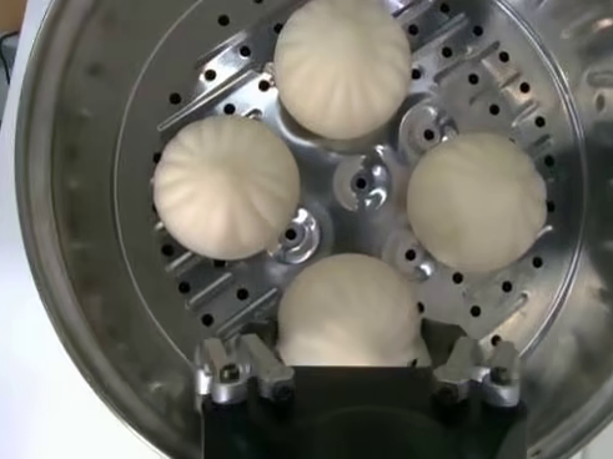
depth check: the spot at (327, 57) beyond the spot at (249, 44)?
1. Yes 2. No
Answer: 2.
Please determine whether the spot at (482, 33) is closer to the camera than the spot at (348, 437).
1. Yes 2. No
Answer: 2.
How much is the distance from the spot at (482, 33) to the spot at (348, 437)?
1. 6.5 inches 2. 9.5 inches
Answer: 2.
